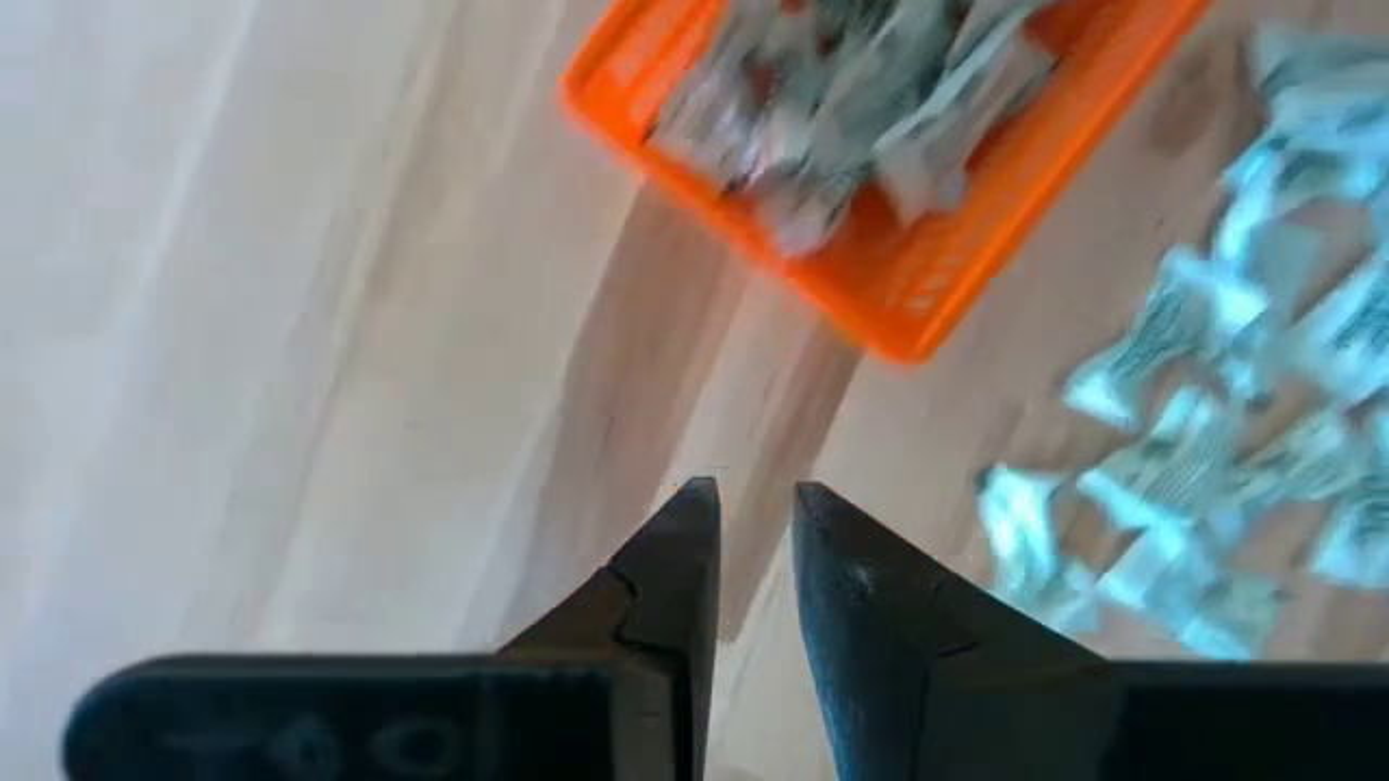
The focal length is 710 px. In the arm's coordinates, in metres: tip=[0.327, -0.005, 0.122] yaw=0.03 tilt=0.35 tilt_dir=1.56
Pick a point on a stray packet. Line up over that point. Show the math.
Stray packet: pixel (1155, 487)
Going straight down, the gripper lands at: (727, 456)
Error right in the image ~ 0.137 m
Error up in the image ~ -0.010 m
Image right, in the arm's axes = (cos(yaw), sin(yaw)) = (cos(0.03), sin(0.03)) = (1.000, 0.030)
Image up, in the arm's axes = (-sin(yaw), cos(yaw)) = (-0.030, 1.000)
Move = error right * image right + error up * image up = 0.137 * (1.000, 0.030) + (-0.010) * (-0.030, 1.000) = (0.137, -0.006) m
New position = tip + move = (0.327, -0.005) + (0.137, -0.006) = (0.464, -0.011) m
Length of the move = sqrt(0.137**2 + (-0.006)**2) = 0.137 m
Lined up before moving (within 0.02 m)? 0.137 >= 0.02, so no
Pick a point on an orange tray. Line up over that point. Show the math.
Orange tray: pixel (895, 280)
Going straight down, the gripper lands at: (727, 456)
Error right in the image ~ 0.052 m
Error up in the image ~ 0.054 m
Image right, in the arm's axes = (cos(yaw), sin(yaw)) = (cos(0.03), sin(0.03)) = (1.000, 0.030)
Image up, in the arm's axes = (-sin(yaw), cos(yaw)) = (-0.030, 1.000)
Move = error right * image right + error up * image up = 0.052 * (1.000, 0.030) + 0.054 * (-0.030, 1.000) = (0.050, 0.056) m
New position = tip + move = (0.327, -0.005) + (0.050, 0.056) = (0.377, 0.051) m
Length of the move = sqrt(0.050**2 + 0.056**2) = 0.075 m
Lined up before moving (within 0.02 m)? 0.075 >= 0.02, so no
